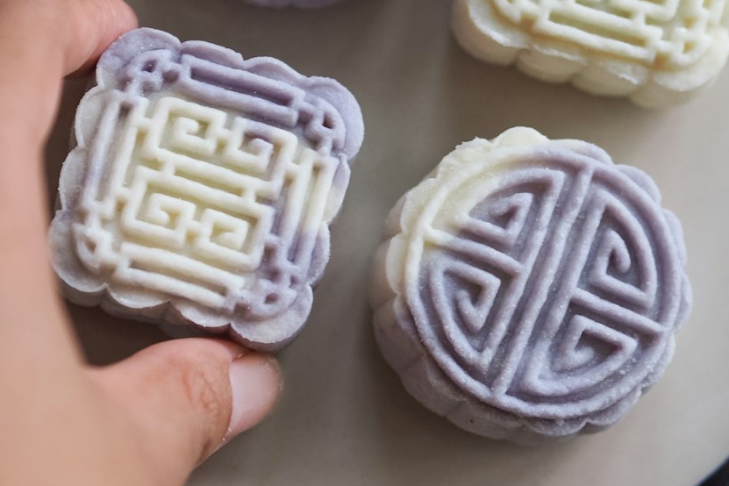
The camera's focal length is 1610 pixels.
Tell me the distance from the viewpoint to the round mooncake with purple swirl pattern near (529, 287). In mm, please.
255 millimetres, roughly.

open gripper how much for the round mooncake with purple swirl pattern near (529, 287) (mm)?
50 millimetres or so.

